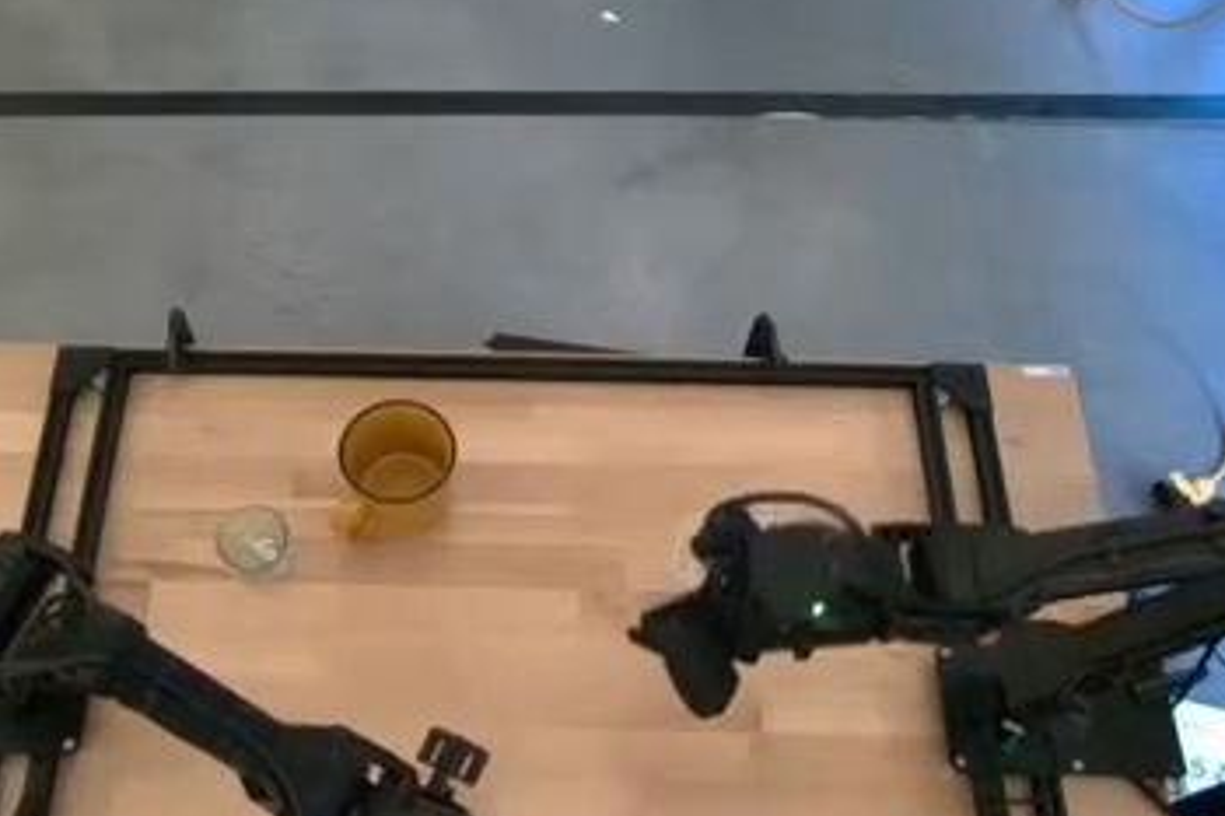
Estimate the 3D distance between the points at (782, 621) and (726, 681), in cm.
5.9
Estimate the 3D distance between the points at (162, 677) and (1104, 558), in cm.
60.0
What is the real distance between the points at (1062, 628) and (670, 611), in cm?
31.9
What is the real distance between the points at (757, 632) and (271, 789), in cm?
36.3
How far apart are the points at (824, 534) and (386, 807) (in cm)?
35.6
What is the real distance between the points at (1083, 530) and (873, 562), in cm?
13.7
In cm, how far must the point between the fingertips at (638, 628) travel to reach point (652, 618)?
1.5
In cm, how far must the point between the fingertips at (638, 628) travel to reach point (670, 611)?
2.9
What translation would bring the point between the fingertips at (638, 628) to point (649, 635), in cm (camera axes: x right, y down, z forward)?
0.4, 0.3, -3.1
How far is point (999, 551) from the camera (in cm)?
72.9
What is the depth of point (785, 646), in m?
0.814
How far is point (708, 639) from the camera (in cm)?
78.7
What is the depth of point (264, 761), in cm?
74.6
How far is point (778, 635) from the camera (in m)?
0.808
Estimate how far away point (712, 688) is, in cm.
78.3
